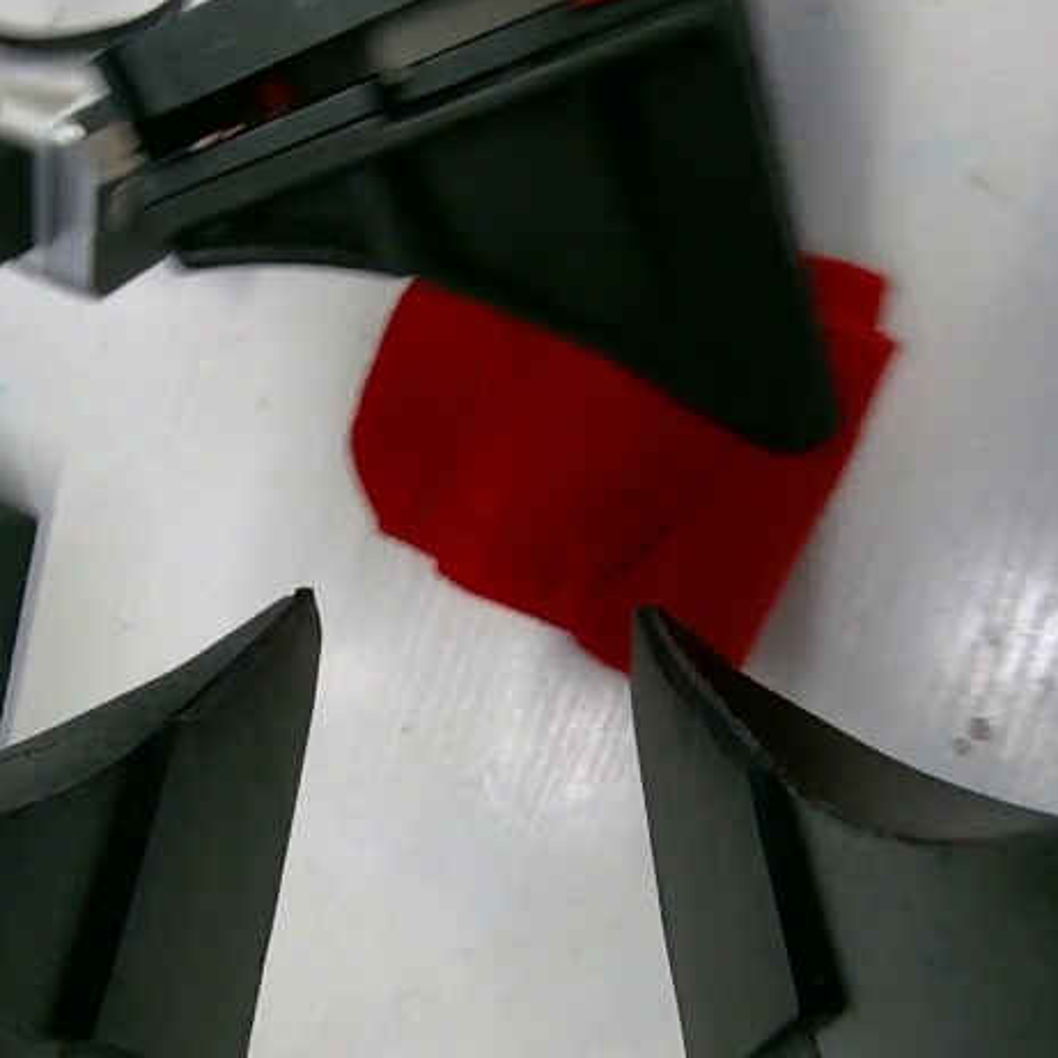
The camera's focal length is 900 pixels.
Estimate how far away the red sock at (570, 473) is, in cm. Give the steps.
Real span ≈ 10.6 cm
Edges: (363, 485), (849, 457)
Span in the image = √((849 − 363)² + (485 − 457)²) = 487 px
Depth = focal length × real span / span in the image = 900 × 10.6 / 487 = 19.6 cm
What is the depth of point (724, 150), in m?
0.133
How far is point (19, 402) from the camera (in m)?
0.258
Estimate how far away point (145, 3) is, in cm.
23.3
